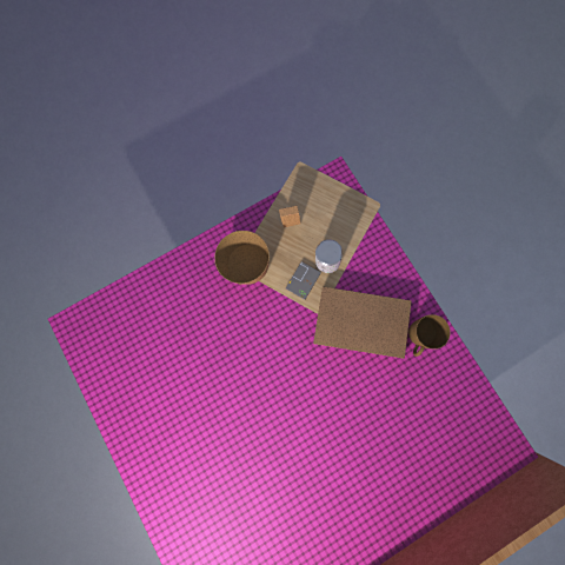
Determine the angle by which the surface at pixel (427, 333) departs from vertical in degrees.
88°
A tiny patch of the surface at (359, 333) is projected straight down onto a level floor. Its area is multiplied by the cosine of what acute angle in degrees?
0°
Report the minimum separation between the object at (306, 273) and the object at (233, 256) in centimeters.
7.1 cm
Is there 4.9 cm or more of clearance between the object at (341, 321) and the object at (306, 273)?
no
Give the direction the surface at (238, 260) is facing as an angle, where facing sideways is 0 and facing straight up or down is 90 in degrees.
90°
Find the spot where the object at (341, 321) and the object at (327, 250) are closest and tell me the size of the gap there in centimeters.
4.8 cm
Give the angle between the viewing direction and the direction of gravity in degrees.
11°
